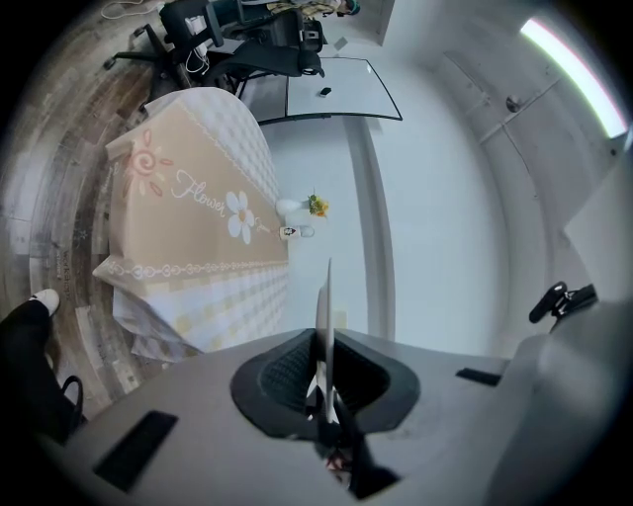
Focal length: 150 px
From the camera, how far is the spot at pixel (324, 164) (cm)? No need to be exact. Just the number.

112

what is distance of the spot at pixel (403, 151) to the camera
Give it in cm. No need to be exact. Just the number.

99

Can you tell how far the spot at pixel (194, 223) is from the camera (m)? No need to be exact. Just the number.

0.22

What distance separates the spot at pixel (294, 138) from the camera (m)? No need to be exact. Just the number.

1.16

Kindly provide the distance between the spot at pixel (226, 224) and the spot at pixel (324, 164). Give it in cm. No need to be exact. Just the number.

107

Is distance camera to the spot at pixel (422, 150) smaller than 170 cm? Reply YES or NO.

YES

